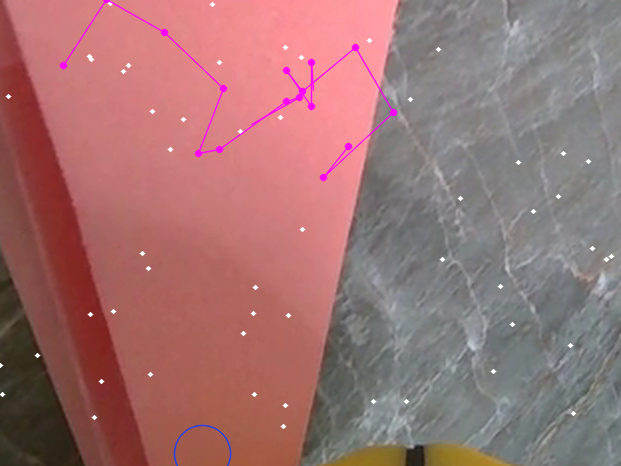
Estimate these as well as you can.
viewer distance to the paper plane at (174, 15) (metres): 0.062
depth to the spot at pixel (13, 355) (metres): 0.070
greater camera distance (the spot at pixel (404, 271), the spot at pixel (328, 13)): spot at pixel (404, 271)
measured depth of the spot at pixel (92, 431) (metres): 0.075
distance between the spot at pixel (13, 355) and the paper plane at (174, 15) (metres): 0.032
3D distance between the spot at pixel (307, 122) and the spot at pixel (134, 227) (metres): 0.019
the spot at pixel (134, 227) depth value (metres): 0.066
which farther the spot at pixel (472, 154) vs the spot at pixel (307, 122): spot at pixel (472, 154)
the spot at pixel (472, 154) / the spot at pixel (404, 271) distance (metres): 0.018
